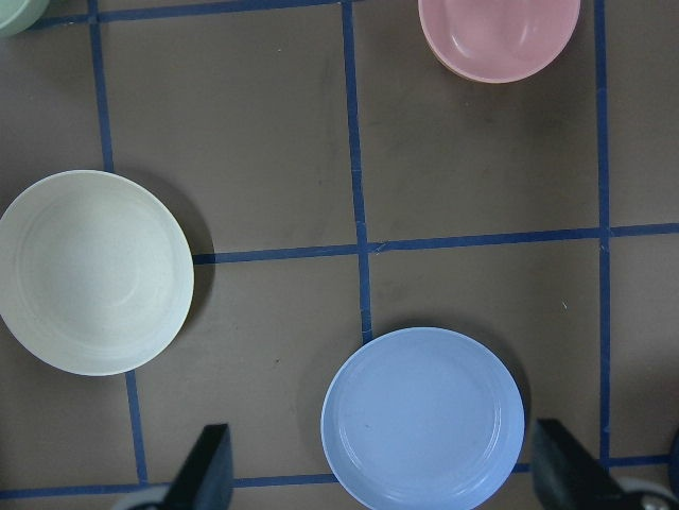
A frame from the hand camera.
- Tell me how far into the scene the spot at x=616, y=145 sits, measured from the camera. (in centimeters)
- 47.7 cm
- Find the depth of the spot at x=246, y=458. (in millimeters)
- 520 mm
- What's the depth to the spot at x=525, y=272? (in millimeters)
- 493 mm
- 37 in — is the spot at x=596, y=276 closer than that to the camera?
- Yes
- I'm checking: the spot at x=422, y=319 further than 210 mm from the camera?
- Yes
